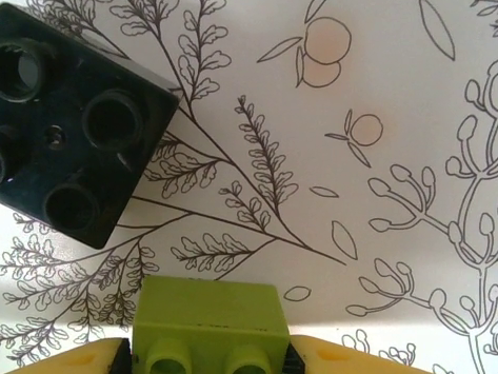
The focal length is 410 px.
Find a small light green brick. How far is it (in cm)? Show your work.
Pixel: (211, 340)
Endpoints: (133, 362), (282, 368)
Apparent span = sqrt((282 - 133)**2 + (368 - 362)**2) = 149 px
True span ~ 3.1 cm
Distance = focal length * true span / apparent span = 410 * 3.1 / 149 = 8.5 cm
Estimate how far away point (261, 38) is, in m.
0.081
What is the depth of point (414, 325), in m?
0.103
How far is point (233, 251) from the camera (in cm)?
9.6
